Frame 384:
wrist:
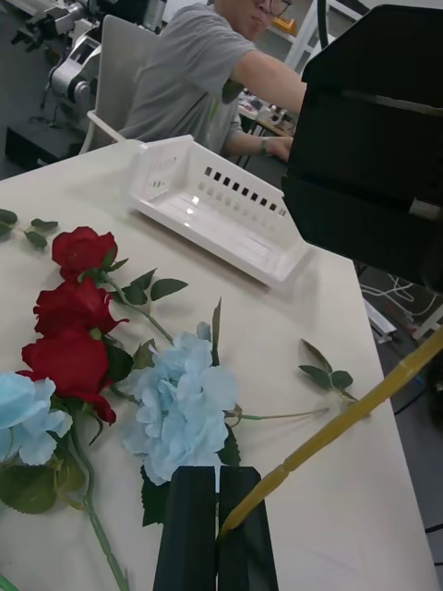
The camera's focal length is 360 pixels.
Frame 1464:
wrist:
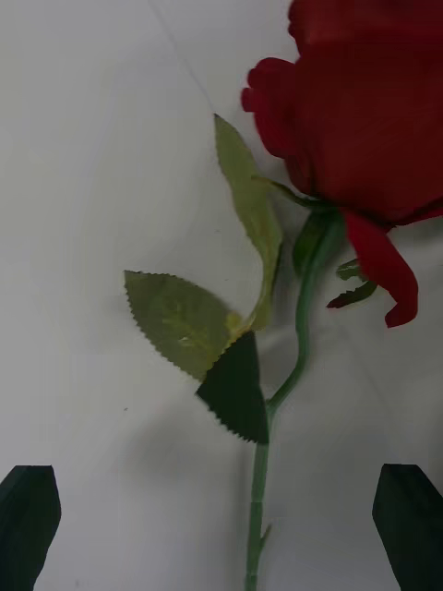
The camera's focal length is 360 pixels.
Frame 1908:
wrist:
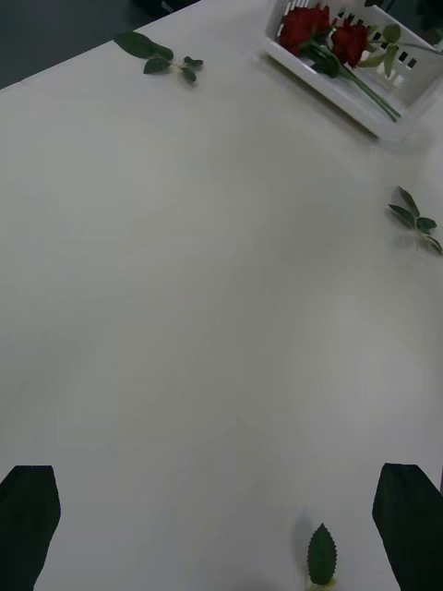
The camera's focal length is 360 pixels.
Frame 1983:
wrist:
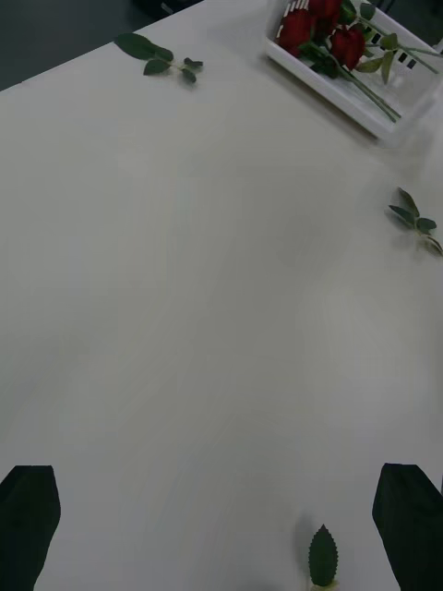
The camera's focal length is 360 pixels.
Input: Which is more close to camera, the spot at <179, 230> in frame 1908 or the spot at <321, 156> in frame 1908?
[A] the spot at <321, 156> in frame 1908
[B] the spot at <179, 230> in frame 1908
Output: [B]
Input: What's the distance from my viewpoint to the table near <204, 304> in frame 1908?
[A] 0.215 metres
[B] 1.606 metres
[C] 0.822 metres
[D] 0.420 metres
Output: [D]
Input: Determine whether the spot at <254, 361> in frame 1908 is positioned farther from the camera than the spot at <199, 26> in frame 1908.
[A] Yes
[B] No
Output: [B]
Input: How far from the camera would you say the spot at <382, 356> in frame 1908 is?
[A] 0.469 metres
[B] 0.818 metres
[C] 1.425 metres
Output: [A]
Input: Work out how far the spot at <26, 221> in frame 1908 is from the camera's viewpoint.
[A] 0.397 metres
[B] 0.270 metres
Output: [A]
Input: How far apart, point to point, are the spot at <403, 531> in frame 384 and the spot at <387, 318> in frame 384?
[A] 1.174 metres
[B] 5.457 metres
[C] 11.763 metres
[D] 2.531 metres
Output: [D]
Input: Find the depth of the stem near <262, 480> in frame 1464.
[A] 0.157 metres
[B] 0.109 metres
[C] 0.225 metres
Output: [A]
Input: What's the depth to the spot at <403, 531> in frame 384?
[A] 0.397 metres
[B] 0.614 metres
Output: [A]
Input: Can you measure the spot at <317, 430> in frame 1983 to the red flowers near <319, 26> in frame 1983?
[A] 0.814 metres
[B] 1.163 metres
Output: [A]
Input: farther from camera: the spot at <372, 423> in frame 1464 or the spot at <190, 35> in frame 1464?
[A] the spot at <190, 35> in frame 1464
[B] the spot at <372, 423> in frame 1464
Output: [B]
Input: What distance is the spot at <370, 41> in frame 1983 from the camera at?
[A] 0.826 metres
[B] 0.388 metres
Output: [A]
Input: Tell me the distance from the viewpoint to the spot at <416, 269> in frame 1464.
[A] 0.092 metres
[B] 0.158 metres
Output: [B]
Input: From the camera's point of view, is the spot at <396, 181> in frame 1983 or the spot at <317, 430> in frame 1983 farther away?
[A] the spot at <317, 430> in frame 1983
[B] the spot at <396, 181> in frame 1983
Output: [B]
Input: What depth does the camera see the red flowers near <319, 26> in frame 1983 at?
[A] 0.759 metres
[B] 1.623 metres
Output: [A]
